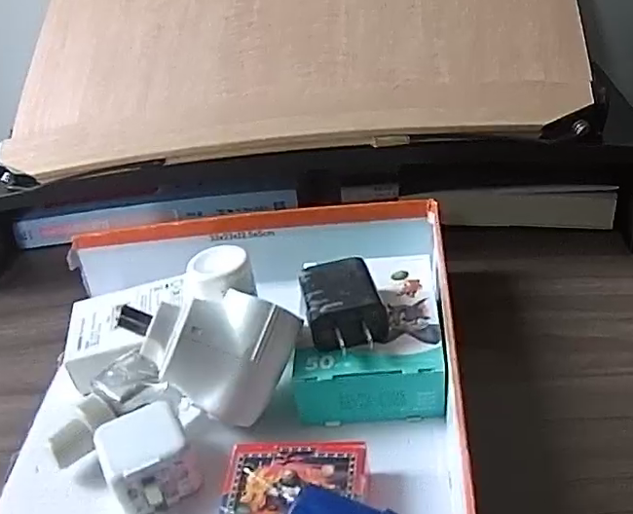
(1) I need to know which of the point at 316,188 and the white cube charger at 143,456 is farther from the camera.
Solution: the point at 316,188
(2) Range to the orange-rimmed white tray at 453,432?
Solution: 10.9 inches
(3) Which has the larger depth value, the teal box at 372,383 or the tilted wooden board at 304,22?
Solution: the tilted wooden board
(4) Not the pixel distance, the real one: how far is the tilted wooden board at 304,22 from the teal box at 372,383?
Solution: 10.6 inches
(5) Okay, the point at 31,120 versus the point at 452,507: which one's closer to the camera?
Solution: the point at 452,507
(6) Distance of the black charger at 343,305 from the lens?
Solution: 12.9 inches
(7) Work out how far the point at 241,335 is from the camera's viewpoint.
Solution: 12.5 inches
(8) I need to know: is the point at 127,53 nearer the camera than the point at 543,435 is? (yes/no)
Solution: no
